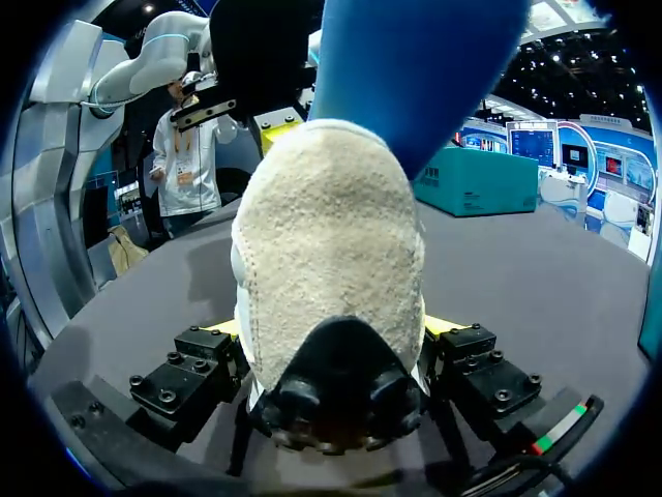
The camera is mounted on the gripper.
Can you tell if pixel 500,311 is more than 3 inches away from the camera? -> yes
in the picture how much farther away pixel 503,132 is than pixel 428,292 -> 186.4 inches
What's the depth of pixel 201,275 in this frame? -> 9.2 inches
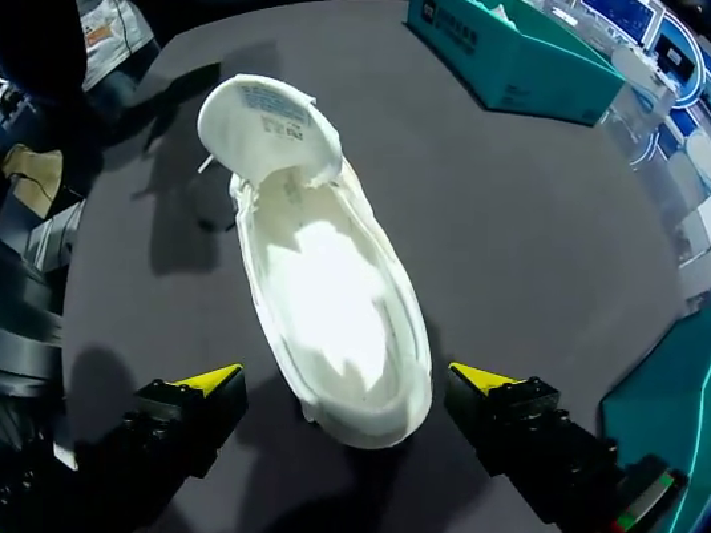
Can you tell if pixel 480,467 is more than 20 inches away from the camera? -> no
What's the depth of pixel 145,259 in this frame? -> 9.3 inches
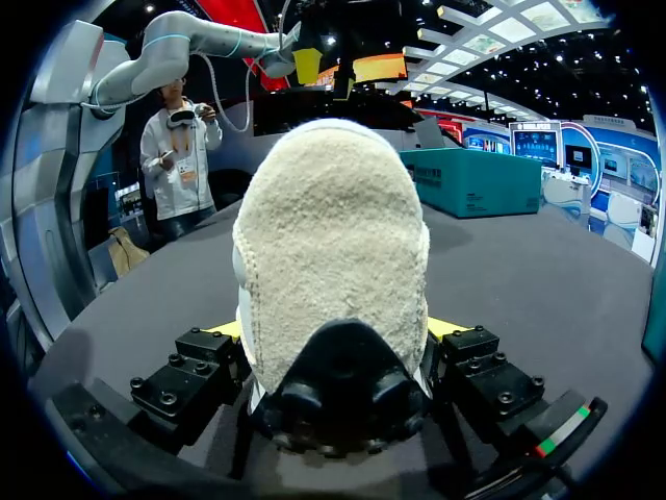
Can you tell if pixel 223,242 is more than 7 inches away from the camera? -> yes
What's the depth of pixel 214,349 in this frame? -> 2.5 inches
